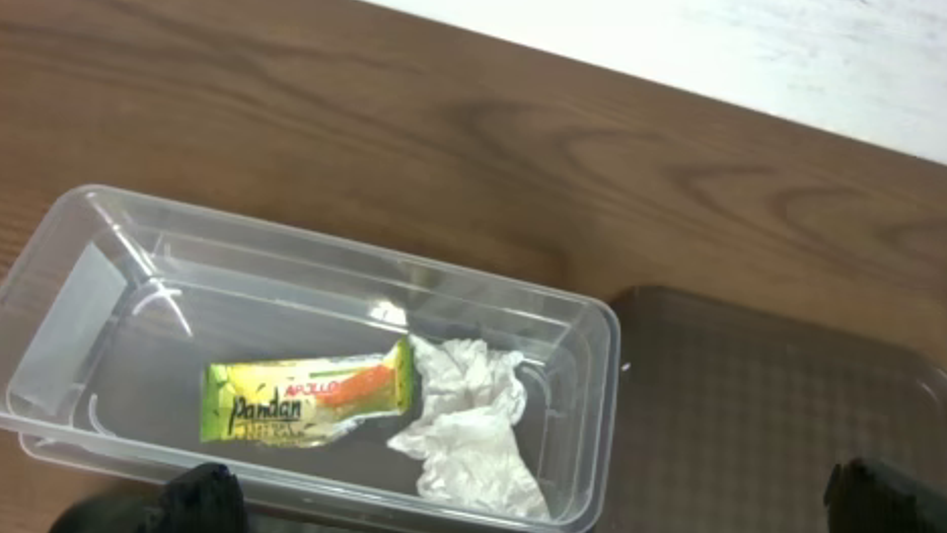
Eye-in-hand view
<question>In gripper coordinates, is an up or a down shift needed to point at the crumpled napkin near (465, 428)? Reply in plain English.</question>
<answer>In the gripper's own frame, the vertical direction toward the crumpled napkin near (465, 428) is down.</answer>
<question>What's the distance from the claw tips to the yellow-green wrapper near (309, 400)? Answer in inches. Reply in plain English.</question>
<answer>14.0 inches in a straight line.</answer>
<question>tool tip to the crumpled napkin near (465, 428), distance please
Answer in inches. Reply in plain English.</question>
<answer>I'd put it at 12.4 inches.</answer>
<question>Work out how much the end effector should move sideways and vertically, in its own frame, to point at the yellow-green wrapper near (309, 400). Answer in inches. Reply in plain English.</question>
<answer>It's 5.5 inches to the left and 7.5 inches down.</answer>
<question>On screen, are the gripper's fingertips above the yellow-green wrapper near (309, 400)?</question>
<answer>No.</answer>
